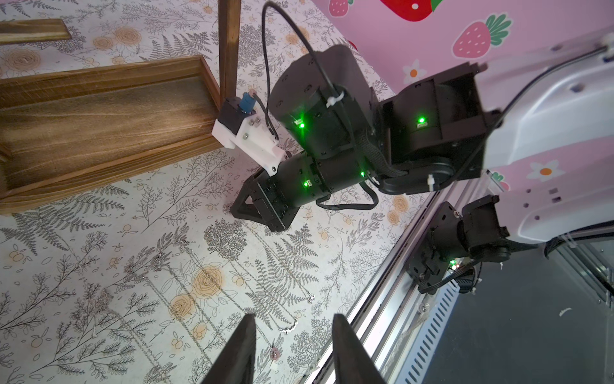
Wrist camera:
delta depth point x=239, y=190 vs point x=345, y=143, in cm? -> Roughly 18.0cm.
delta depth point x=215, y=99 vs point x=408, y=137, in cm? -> Roughly 20.2cm.
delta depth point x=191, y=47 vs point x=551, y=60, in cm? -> Roughly 26.9cm.
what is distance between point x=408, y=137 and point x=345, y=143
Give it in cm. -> Roughly 5.5cm.
